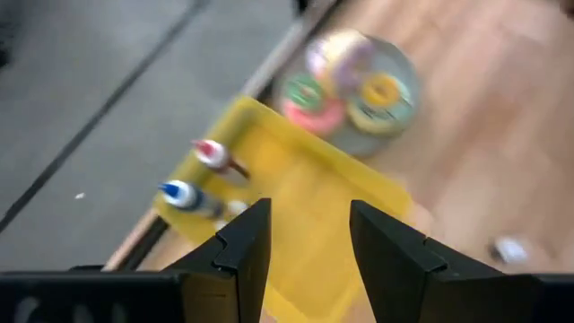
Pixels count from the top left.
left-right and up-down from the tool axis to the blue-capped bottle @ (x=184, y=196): left by 126 mm and down by 86 mm
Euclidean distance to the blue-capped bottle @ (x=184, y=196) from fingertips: 244 mm
